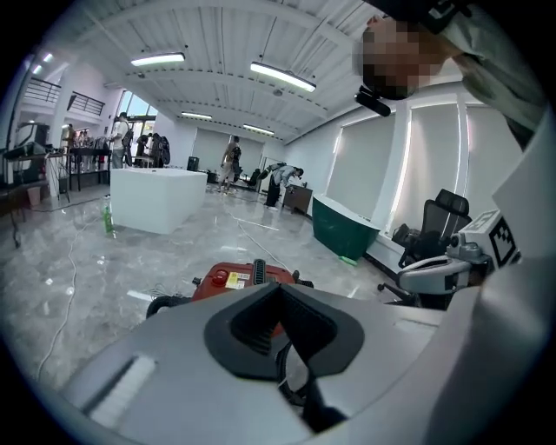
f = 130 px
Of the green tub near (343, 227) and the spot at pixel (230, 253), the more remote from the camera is the green tub near (343, 227).
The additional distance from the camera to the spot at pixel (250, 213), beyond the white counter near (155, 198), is 160 centimetres.
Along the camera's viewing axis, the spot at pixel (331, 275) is 117 centimetres out.
